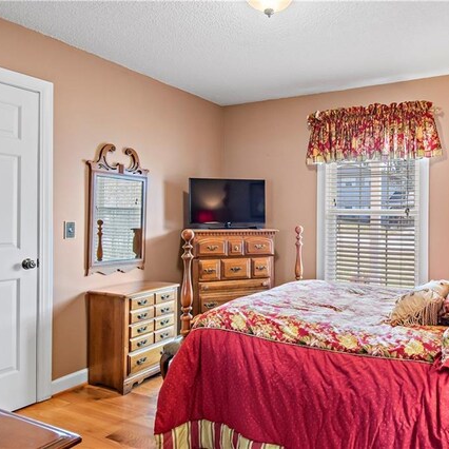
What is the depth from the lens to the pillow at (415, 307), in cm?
212.7
